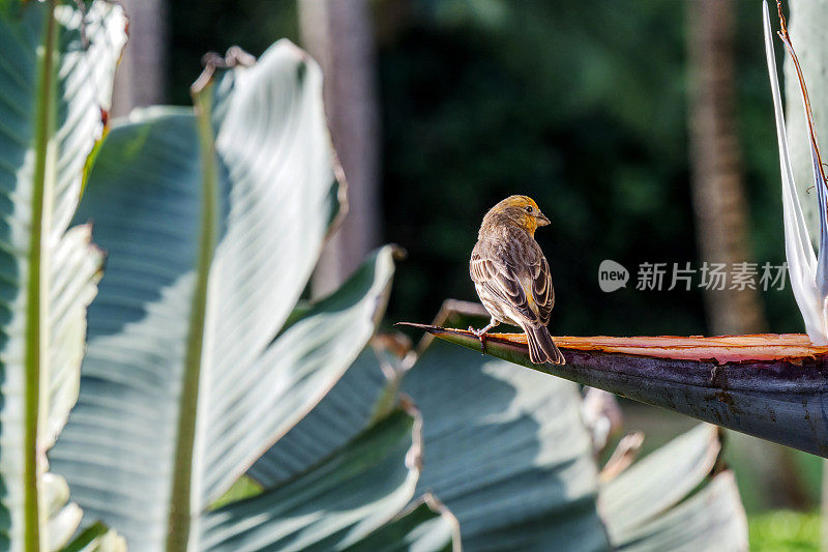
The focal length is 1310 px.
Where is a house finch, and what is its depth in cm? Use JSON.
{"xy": [514, 274], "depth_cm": 85.7}
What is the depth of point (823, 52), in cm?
97.4
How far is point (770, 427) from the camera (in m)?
0.839
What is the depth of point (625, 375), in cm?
81.7
